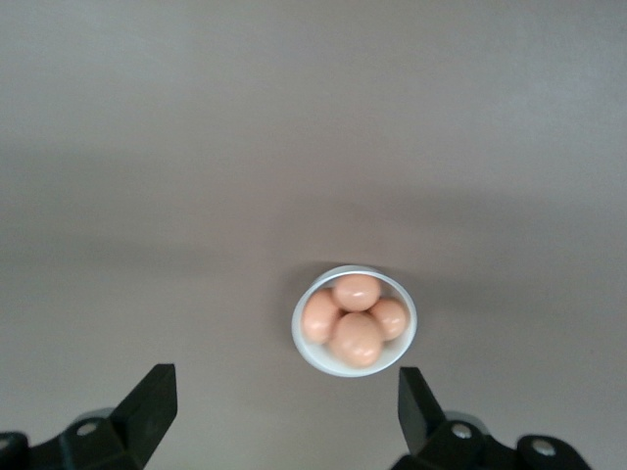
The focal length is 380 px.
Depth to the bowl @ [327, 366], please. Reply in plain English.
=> I'd say 38.8 cm.
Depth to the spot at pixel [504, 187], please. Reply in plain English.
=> I'd say 37.6 cm.
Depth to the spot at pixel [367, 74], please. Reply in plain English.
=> I'd say 34.3 cm.
